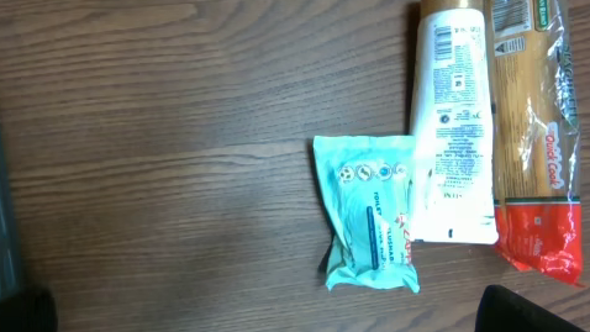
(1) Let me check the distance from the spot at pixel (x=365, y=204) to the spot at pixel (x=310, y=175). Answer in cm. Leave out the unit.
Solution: 5.3
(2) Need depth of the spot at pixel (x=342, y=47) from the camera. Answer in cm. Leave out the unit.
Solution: 35.3
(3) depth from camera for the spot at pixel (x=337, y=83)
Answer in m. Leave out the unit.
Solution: 0.352
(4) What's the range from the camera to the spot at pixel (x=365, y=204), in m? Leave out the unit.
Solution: 0.324
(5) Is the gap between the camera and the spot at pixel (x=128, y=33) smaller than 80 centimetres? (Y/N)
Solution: Y
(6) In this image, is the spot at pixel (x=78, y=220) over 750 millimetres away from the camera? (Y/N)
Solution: N
